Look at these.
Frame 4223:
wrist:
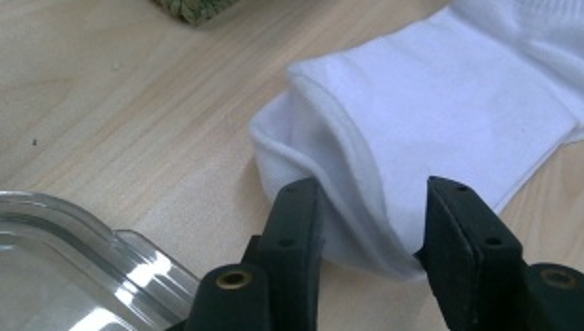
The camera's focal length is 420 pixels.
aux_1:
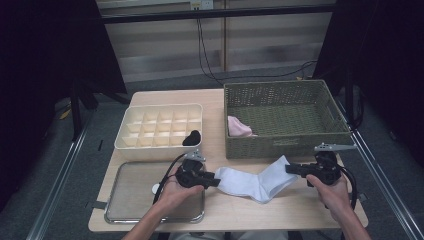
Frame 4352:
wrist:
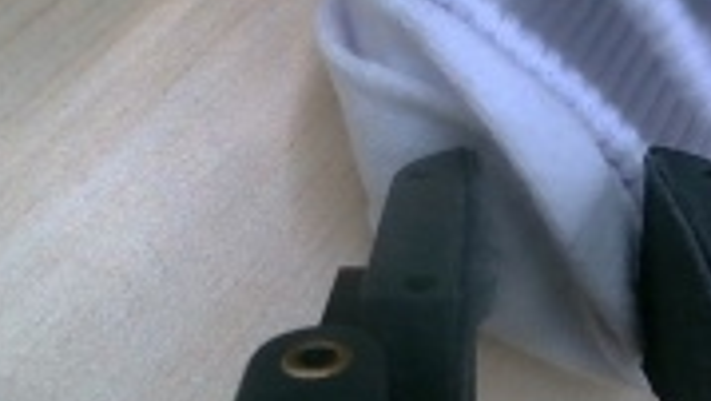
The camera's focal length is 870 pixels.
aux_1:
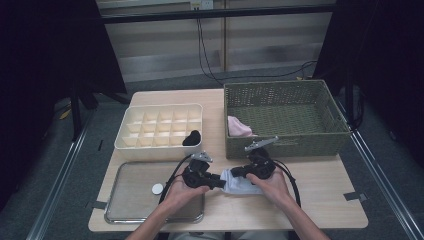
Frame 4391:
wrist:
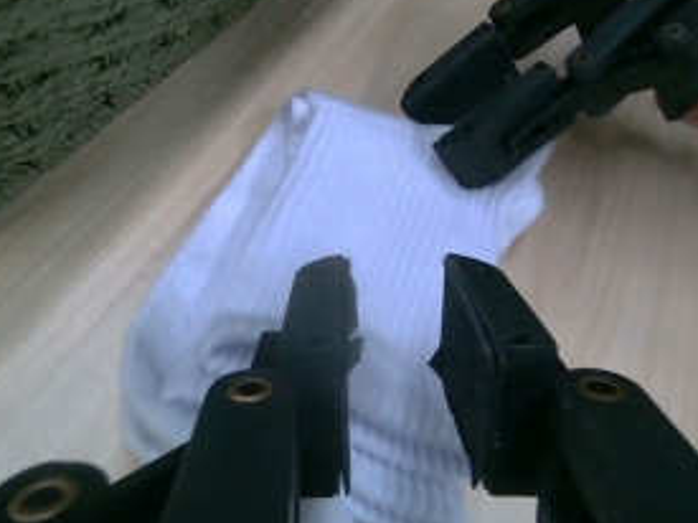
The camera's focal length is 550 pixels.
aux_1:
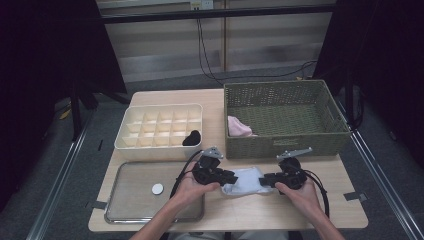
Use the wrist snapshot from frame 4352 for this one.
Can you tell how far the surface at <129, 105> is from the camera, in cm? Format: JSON {"estimate_cm": 12.3}
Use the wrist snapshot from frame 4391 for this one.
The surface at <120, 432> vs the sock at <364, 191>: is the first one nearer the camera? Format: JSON {"estimate": true}
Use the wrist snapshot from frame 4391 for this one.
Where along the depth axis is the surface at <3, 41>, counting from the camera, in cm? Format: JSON {"estimate_cm": 11.2}
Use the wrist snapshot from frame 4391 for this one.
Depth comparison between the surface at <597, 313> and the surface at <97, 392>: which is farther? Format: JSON {"estimate": "surface at <597, 313>"}
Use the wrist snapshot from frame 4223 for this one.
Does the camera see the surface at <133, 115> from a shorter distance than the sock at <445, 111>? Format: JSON {"estimate": true}
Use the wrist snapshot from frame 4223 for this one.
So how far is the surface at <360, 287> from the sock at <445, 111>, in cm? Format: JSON {"estimate_cm": 7.8}
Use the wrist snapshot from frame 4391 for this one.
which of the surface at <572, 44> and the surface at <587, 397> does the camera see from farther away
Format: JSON {"estimate": "surface at <572, 44>"}
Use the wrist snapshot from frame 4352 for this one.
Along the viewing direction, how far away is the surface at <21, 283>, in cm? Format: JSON {"estimate_cm": 11.1}
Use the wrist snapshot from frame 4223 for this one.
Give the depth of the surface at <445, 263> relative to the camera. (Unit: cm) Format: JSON {"estimate_cm": 8.0}
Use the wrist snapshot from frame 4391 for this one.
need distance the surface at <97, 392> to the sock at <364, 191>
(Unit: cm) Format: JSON {"estimate_cm": 9.1}
